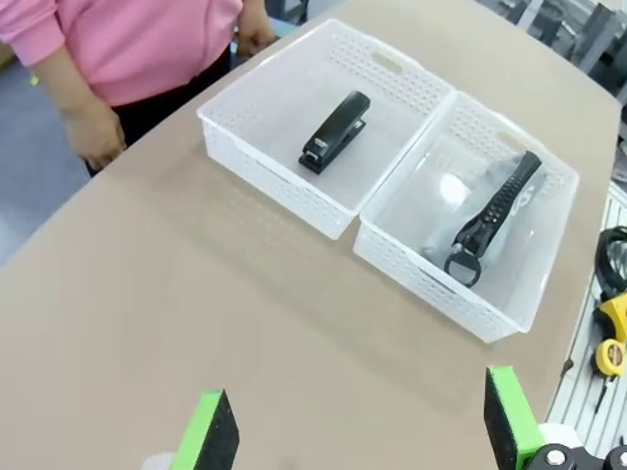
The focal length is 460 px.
Is the stapler at pixel x=335, y=132 more than 870 mm from where the picture was taken?
(A) No
(B) Yes
(A)
So how far away from us is the pouch at pixel x=489, y=207 in this picture?
(A) 703 mm
(B) 484 mm
(C) 229 mm
(D) 333 mm
(B)
Is the camera more than 300 mm away from the point at x=95, y=356?
(A) Yes
(B) No
(A)
depth of the point at x=504, y=304
(A) 249 mm
(B) 119 mm
(C) 521 mm
(D) 57 mm
(C)
depth of the point at x=5, y=123
(A) 1035 mm
(B) 1625 mm
(B)
Which of these two is further from the camera: the point at x=433, y=41, the point at x=180, y=468?
(A) the point at x=180, y=468
(B) the point at x=433, y=41
(B)
